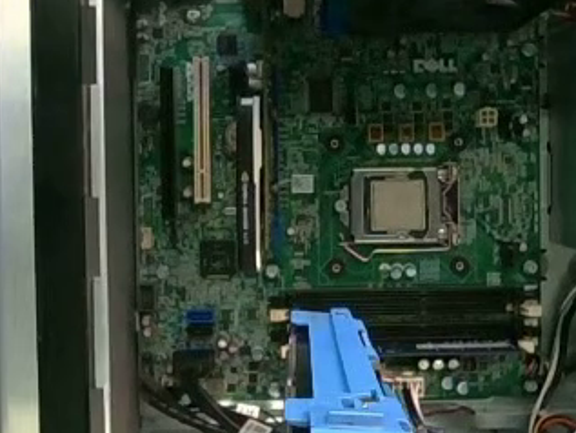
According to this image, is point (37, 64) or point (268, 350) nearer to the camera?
point (37, 64)

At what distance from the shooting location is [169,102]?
0.427 meters

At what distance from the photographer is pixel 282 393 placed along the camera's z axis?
1.440ft

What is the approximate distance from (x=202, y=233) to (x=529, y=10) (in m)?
0.222

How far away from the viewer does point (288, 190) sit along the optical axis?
434 millimetres

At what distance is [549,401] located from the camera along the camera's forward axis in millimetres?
434

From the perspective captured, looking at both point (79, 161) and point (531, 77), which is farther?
point (531, 77)

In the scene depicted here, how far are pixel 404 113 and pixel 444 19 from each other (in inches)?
3.60

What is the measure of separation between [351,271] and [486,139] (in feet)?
0.375

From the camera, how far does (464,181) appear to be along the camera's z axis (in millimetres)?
433

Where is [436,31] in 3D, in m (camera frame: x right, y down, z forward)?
(0.079, -0.098, 0.377)

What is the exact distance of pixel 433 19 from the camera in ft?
1.134

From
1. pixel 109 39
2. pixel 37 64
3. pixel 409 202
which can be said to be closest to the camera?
pixel 37 64

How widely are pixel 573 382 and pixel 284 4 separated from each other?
289mm

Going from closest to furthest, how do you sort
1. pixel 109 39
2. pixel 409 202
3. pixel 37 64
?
1. pixel 37 64
2. pixel 109 39
3. pixel 409 202

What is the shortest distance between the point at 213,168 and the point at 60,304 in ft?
0.549

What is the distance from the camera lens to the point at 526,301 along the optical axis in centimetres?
42.8

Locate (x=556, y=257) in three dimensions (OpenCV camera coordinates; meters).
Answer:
(0.168, 0.025, 0.445)

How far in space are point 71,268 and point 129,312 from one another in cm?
14.1

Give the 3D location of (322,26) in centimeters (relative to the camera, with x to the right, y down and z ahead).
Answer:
(2.1, -11.2, 42.2)

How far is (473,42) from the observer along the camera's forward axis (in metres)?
0.429

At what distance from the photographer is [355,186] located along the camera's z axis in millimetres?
428

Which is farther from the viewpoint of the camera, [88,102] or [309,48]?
[309,48]
